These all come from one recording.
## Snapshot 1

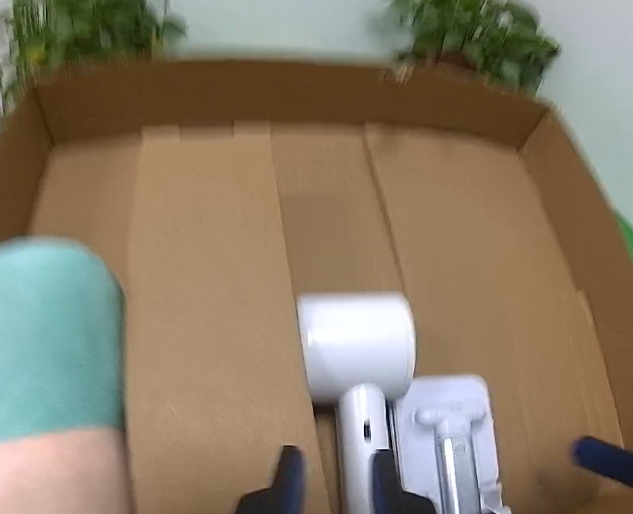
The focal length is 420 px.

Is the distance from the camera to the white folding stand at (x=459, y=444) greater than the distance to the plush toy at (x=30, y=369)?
Yes.
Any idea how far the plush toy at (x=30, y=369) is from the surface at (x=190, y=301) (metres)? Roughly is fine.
~0.07 meters.
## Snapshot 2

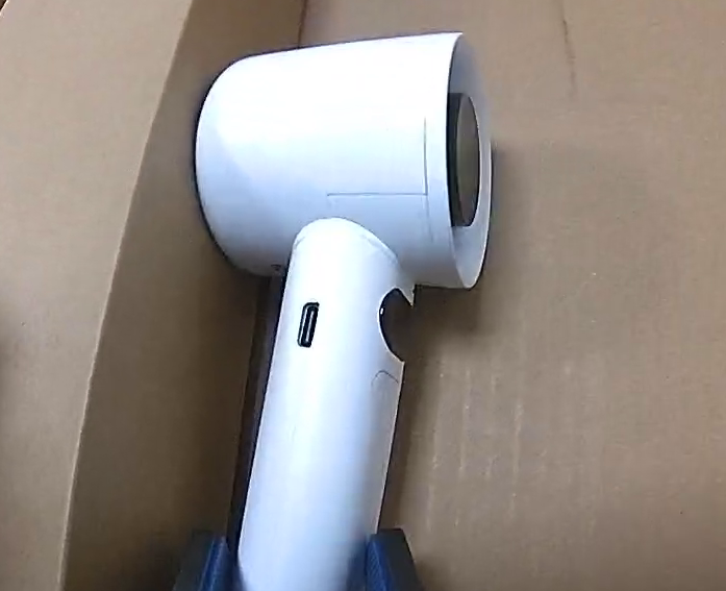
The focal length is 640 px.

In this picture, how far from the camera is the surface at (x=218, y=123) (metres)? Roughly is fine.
~0.13 meters.
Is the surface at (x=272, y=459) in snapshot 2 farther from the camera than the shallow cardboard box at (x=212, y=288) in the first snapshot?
No.
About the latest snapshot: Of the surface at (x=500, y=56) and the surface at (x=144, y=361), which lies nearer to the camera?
The surface at (x=144, y=361).
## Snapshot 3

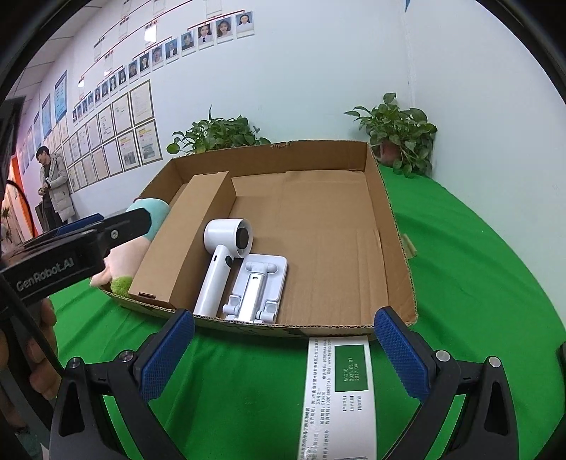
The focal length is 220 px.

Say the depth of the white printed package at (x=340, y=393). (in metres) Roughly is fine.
~0.16 meters.
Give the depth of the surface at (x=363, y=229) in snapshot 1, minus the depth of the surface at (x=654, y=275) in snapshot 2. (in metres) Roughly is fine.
0.14 meters.
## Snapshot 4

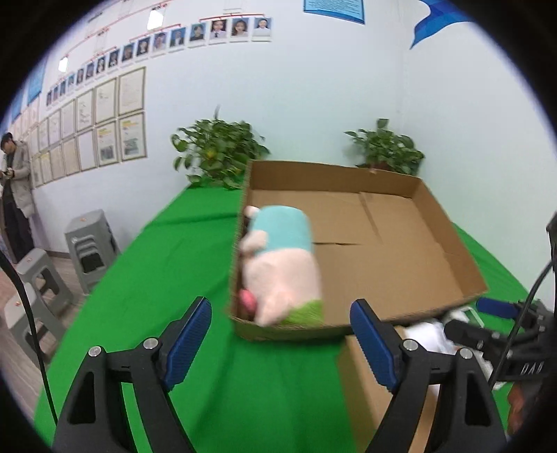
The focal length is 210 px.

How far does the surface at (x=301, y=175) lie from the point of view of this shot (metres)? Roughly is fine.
~0.45 meters.
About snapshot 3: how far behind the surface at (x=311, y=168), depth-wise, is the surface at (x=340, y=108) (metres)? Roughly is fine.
~0.59 meters.
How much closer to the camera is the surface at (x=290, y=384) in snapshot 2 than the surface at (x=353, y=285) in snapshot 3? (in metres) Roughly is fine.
0.15 meters.
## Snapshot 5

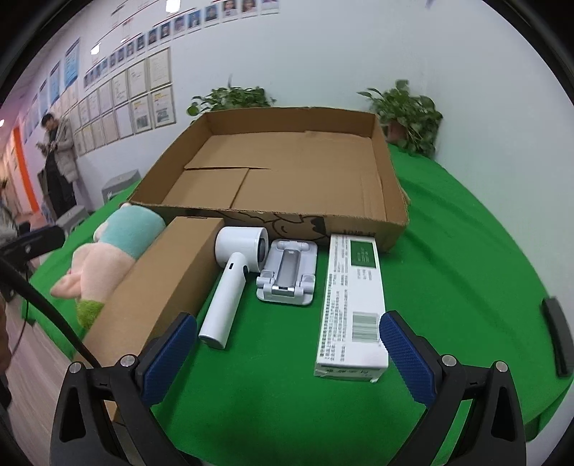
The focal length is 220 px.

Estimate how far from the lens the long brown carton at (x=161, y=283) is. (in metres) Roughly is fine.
~0.21 meters.
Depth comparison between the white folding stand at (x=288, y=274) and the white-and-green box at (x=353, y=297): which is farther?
The white folding stand.
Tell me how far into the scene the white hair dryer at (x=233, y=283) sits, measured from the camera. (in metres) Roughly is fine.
~0.25 meters.
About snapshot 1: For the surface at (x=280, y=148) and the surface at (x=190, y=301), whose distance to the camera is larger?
The surface at (x=280, y=148).
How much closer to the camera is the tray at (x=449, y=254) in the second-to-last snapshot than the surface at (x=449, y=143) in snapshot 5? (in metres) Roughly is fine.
0.38 meters.
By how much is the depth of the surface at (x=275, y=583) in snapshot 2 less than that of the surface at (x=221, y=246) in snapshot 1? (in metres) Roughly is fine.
0.09 meters.
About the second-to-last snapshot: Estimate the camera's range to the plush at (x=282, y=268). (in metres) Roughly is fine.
~0.23 meters.
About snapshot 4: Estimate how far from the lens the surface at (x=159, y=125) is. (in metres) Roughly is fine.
~1.07 meters.
